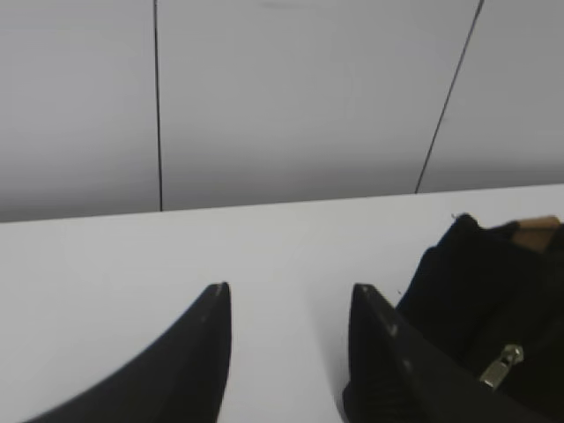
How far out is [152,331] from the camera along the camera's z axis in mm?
333

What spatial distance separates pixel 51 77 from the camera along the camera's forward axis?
0.46 m

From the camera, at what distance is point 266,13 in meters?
0.48

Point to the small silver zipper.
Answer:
(501, 365)

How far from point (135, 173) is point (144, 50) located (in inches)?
5.79

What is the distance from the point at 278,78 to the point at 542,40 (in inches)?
14.60

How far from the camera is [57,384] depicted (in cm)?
28.7

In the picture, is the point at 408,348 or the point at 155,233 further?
the point at 155,233

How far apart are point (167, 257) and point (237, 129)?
0.686ft

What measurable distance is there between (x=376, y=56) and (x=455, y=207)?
0.728 feet

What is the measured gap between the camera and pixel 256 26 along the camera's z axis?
0.49 metres

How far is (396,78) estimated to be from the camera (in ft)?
1.87

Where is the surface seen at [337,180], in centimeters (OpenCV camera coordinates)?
(7.9, -2.8, 63.6)

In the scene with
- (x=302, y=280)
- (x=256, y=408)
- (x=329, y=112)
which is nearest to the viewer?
(x=256, y=408)

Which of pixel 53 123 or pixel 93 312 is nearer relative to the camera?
pixel 93 312

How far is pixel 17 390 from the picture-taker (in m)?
0.28

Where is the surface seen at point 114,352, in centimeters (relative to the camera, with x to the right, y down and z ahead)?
(-12.2, 11.0, 31.2)

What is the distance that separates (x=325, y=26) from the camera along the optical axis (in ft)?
1.68
